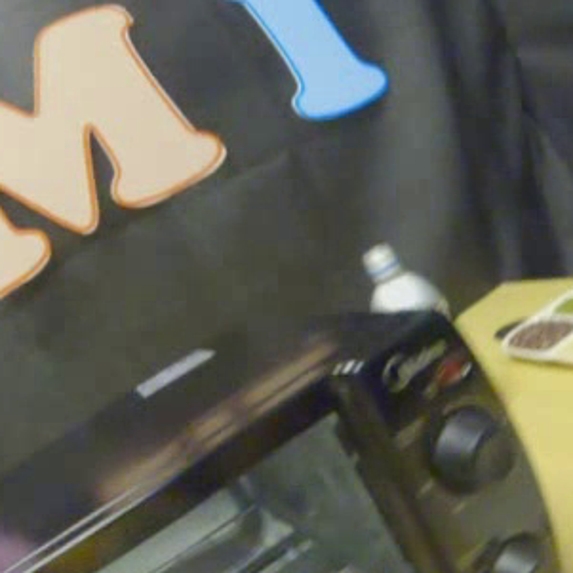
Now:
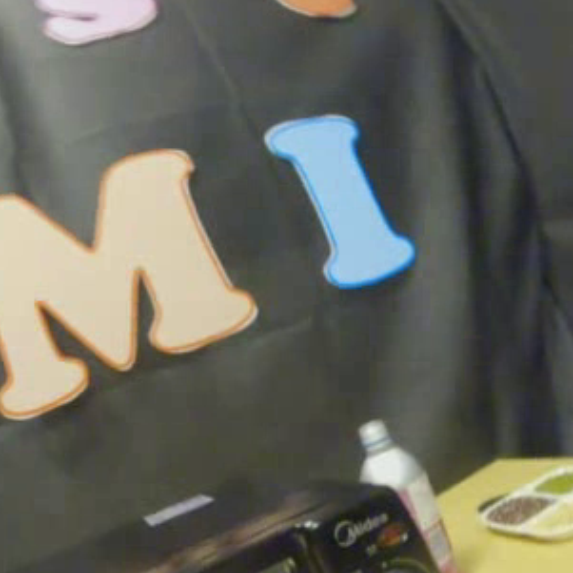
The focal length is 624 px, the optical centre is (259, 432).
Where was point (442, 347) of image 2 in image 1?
[430, 172]
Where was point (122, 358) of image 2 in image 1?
[85, 221]
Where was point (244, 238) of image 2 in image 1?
[200, 81]
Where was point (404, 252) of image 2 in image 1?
[376, 79]
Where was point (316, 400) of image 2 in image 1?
[303, 238]
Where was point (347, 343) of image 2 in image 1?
[328, 176]
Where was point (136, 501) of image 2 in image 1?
[126, 369]
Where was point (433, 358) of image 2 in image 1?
[421, 184]
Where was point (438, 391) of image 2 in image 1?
[432, 217]
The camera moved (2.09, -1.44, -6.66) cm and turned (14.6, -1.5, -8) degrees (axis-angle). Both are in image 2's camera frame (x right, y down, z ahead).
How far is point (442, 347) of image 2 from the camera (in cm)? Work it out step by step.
Same point in image 1: (430, 172)
Lens distortion: too large to triangulate
Estimated depth ≈ 92.9 cm
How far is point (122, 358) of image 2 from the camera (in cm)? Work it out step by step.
Same point in image 1: (85, 221)
Lens distortion: too large to triangulate
Estimated depth ≈ 78.1 cm
